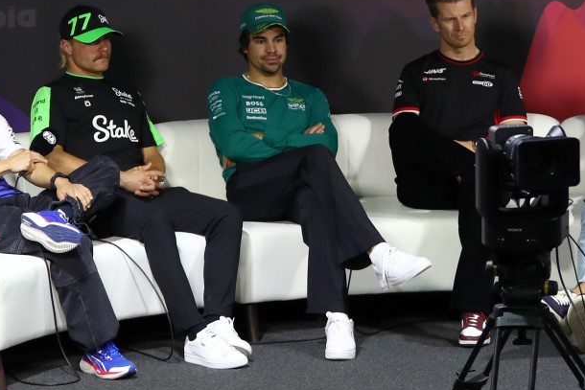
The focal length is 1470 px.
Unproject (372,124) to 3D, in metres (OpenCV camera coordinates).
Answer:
(0.33, -0.29, 6.08)

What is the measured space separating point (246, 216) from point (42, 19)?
1445 mm

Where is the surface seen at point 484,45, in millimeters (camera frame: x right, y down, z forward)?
(843, -655, 6413)

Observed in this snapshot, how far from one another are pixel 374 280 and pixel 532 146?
255cm

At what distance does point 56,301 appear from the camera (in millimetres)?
5044

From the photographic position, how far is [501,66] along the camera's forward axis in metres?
5.71

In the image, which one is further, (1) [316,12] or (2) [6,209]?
(1) [316,12]

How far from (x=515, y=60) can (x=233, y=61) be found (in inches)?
48.8

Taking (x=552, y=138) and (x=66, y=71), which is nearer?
(x=552, y=138)

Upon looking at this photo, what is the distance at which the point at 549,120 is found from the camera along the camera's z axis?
620 centimetres

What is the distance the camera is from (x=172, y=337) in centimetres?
539

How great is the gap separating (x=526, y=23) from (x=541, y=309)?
3435mm

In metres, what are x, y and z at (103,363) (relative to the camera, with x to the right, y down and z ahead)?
(-0.62, 0.55, 4.96)

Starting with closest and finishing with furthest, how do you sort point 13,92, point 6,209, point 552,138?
point 552,138, point 6,209, point 13,92

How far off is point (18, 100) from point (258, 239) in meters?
1.56

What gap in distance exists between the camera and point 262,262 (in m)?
5.40

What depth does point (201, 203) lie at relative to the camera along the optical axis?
5.40 m

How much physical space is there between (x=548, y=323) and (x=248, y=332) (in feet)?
8.16

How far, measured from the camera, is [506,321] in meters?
3.19

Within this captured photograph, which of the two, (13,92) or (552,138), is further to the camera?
(13,92)

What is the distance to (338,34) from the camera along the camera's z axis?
6425 millimetres

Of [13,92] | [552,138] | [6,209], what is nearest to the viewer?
[552,138]

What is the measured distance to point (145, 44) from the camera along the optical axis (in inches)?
251
